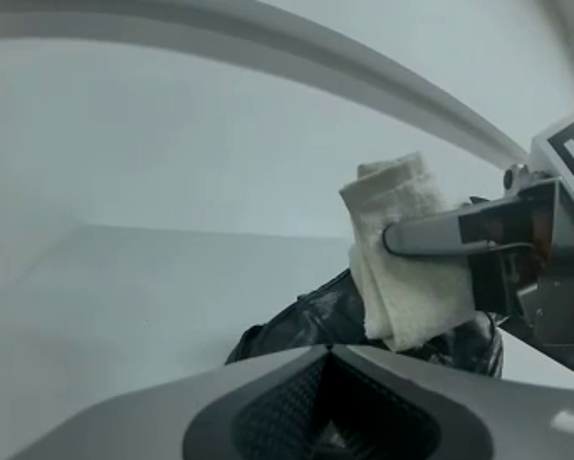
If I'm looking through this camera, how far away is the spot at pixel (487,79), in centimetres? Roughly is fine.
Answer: roughly 94 cm
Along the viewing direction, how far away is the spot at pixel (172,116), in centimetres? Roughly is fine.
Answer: roughly 75 cm
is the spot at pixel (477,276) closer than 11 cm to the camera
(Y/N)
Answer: N
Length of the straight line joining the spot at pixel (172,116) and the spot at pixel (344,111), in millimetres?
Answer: roughly 620 mm
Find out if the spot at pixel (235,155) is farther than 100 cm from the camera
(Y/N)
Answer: N
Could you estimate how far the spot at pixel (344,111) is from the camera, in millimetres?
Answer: roughly 919 mm
